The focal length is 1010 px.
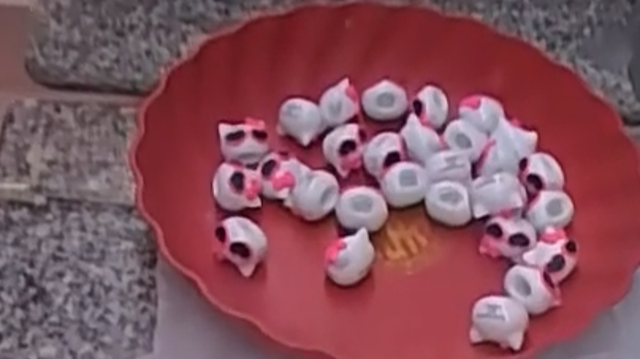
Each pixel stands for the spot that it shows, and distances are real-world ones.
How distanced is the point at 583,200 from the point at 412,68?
130 mm

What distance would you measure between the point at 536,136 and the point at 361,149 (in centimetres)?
9.8

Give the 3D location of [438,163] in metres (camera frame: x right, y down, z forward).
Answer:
(0.063, -0.008, 0.532)

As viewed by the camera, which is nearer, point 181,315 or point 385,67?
point 181,315

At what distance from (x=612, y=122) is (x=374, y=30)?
0.14 metres

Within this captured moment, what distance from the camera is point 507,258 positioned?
1.650 ft

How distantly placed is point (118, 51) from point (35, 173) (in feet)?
0.36

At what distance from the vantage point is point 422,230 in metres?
0.52

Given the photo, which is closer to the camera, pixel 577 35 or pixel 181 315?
pixel 181 315

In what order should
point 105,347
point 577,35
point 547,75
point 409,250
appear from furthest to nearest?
point 577,35
point 547,75
point 409,250
point 105,347

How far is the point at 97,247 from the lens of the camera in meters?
0.50

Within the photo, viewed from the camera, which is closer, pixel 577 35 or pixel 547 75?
pixel 547 75

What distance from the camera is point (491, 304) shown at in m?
0.46

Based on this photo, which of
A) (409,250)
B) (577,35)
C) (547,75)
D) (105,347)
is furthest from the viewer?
(577,35)

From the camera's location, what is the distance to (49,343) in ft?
1.50

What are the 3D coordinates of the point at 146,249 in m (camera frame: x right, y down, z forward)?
(-0.085, 0.034, 0.500)

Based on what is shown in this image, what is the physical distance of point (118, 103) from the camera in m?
0.58

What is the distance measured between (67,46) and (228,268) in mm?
201

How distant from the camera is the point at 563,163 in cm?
53.7

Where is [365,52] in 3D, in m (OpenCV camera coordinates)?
(0.026, -0.072, 0.578)

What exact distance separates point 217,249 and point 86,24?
0.21 m

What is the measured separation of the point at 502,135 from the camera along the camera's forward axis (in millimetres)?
544

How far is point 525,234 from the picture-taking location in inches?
19.64
